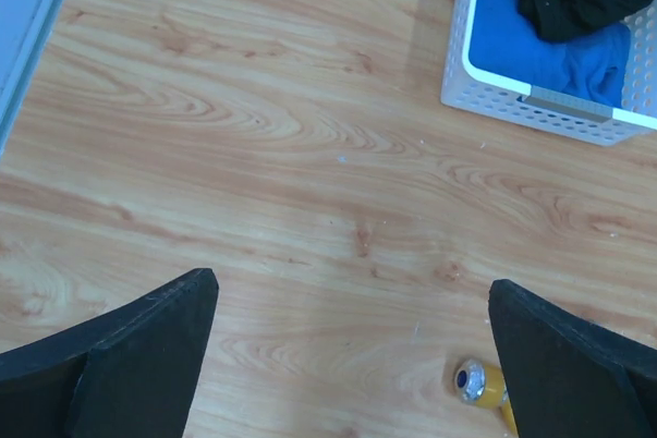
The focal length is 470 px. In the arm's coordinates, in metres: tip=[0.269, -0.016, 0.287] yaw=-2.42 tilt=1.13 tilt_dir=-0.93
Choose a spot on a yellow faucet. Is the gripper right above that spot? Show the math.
Yellow faucet: at (482, 382)
Where the gripper would land: (301, 322)
Offset right in the image ≈ 0.150 m
Offset up in the image ≈ -0.048 m
Image right, in the arm's axes = (cos(yaw), sin(yaw)) = (cos(-2.42), sin(-2.42)) = (-0.751, -0.661)
Image up, in the arm's axes = (-sin(yaw), cos(yaw)) = (0.661, -0.751)
Move = offset right × image right + offset up × image up = 0.150 × (-0.751, -0.661) + (-0.048) × (0.661, -0.751) = (-0.144, -0.063) m
New position = tip + move = (0.269, -0.016) + (-0.144, -0.063) = (0.125, -0.079) m
Distance to move = √((-0.144)² + (-0.063)²) = 0.157 m
Lined up (within 0.02 m)? 0.157 ≥ 0.02, so no
